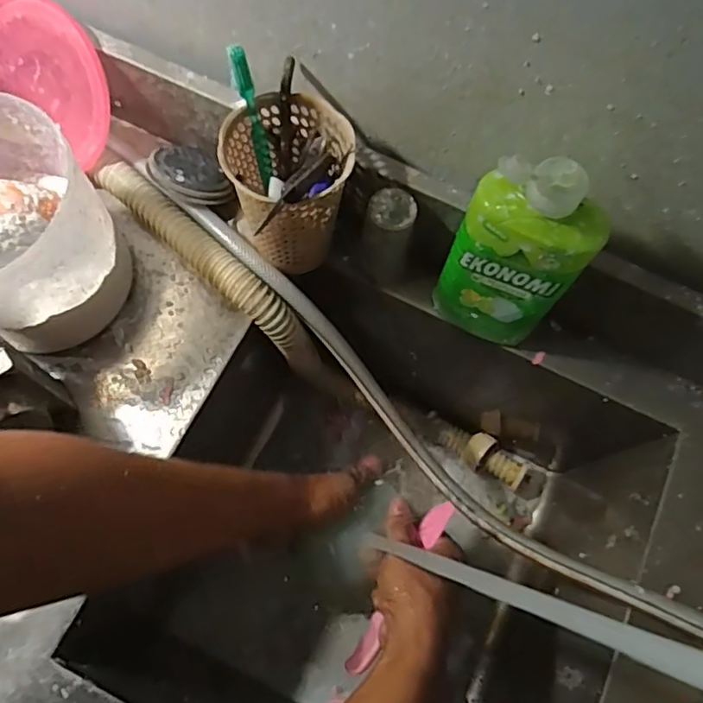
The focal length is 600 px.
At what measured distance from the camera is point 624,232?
0.484 meters

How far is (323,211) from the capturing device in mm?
480

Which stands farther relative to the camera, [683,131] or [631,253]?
[631,253]

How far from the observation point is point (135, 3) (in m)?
0.518

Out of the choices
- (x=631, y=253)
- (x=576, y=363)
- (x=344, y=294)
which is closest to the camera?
(x=631, y=253)

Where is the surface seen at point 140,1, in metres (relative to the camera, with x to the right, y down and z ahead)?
(-0.180, -0.299, 0.512)

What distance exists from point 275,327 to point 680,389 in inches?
14.90

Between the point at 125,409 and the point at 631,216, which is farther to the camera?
the point at 125,409

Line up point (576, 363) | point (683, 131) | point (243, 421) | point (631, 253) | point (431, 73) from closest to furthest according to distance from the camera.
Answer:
point (683, 131)
point (431, 73)
point (631, 253)
point (576, 363)
point (243, 421)

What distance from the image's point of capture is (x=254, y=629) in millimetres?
760

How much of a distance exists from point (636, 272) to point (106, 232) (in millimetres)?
436

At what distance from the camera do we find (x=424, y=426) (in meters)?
0.791

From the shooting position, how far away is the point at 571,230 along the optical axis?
40.3 cm

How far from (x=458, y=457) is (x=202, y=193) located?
47.8 centimetres

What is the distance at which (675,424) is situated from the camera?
545 millimetres

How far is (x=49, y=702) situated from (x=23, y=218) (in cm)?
36.6

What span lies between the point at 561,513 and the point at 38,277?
65.4 centimetres

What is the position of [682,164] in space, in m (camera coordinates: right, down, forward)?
(0.224, -0.126, 0.405)

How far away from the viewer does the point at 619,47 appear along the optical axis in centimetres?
35.3

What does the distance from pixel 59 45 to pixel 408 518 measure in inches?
20.80

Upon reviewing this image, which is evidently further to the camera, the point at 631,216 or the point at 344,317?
the point at 344,317

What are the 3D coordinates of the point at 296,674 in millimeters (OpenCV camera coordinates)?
(-67, 395, 734)

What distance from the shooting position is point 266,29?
0.476 m
